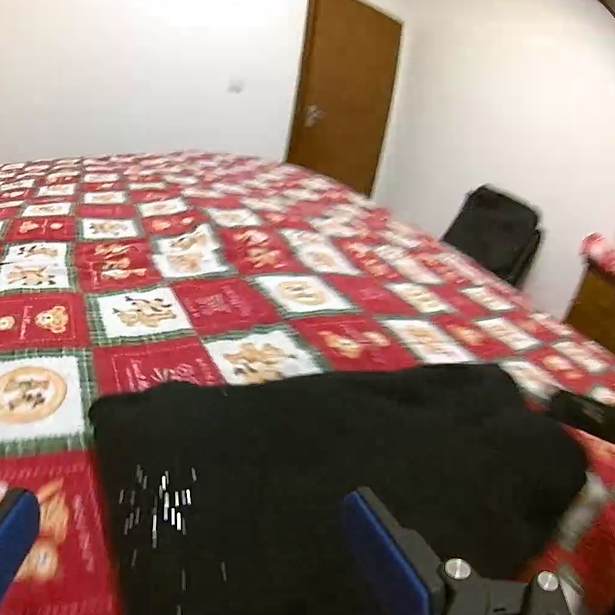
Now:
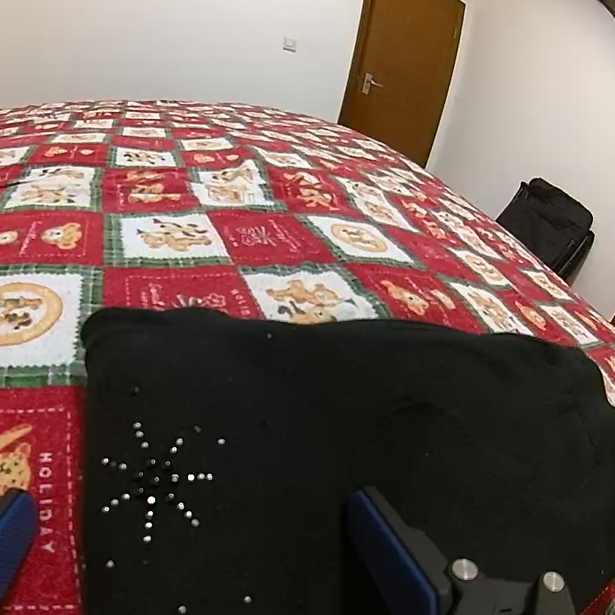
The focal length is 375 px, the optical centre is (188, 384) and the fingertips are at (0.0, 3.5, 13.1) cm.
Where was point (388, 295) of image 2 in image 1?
[326, 345]
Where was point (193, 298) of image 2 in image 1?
[167, 370]
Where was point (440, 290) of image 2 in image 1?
[373, 330]
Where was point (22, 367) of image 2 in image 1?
[45, 438]
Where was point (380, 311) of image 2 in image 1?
[318, 361]
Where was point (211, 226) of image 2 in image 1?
[174, 299]
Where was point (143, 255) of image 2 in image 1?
[122, 334]
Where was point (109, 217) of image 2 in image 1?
[88, 297]
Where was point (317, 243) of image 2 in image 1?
[265, 305]
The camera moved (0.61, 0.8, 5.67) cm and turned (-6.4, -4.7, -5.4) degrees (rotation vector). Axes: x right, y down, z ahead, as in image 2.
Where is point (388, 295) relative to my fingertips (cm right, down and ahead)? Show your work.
Match in image 1: (326, 345)
Lens distortion: too large to triangulate
Depth by eye ~ 22.2 cm
Right of the camera ~ 13.5 cm
Down from the camera ~ -6.0 cm
From the fingertips = (right, down, depth) - fingertips = (13.5, -6.0, 22.2) - (0.0, 3.5, 13.1) = (13.5, -9.5, 9.1) cm
Would the fingertips close on that exact spot? no
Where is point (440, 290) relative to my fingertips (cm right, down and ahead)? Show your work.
Match in image 1: (373, 330)
Lens distortion: too large to triangulate
Depth by eye ~ 23.9 cm
Right of the camera ~ 19.7 cm
Down from the camera ~ -7.4 cm
From the fingertips = (right, down, depth) - fingertips = (19.7, -7.4, 23.9) - (0.0, 3.5, 13.1) = (19.7, -10.9, 10.8) cm
Would the fingertips close on that exact spot? no
